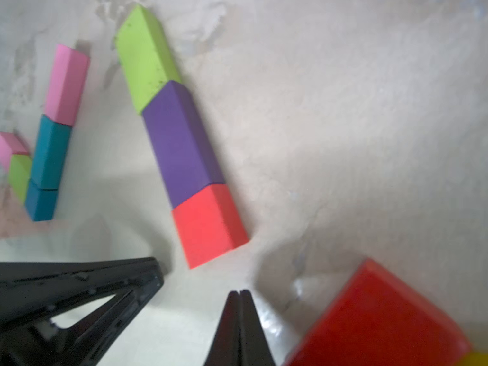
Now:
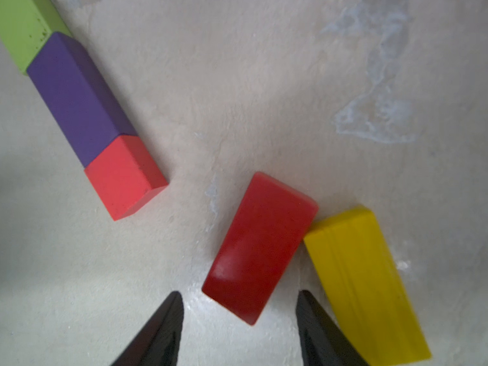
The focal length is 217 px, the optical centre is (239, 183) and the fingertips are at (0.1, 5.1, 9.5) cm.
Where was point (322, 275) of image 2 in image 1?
out of view
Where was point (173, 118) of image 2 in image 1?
[265, 171]
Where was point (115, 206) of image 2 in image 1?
[193, 255]
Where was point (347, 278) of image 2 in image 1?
out of view
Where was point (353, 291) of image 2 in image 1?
out of view
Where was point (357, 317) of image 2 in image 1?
out of view
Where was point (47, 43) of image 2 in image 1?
[161, 90]
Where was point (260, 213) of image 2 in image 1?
[370, 321]
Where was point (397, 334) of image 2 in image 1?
out of view
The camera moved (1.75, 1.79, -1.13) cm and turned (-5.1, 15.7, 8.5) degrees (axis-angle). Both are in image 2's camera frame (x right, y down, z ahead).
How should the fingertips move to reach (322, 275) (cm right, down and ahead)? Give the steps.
Match in image 1: out of view, so can't triangulate
Estimated depth ≈ 9.2 cm
Right of the camera ≈ 3.5 cm
Down from the camera ≈ 3.6 cm
From the fingertips = (right, down, depth) - fingertips = (3.5, 3.6, 9.2) - (0.1, 5.1, 9.5) = (3.4, -1.5, -0.3) cm
If I closed now, would that point be between the fingertips? maybe
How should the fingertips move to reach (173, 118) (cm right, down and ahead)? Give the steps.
Match in image 1: (265, 171)
Lens distortion: small, but non-square pixels can throw off triangulation
Estimated depth ≈ 11.6 cm
Right of the camera ≈ -3.5 cm
Down from the camera ≈ -3.3 cm
From the fingertips = (right, down, depth) - fingertips = (-3.5, -3.3, 11.6) - (0.1, 5.1, 9.5) = (-3.6, -8.4, 2.1) cm
If I closed now, would that point be between the fingertips? no
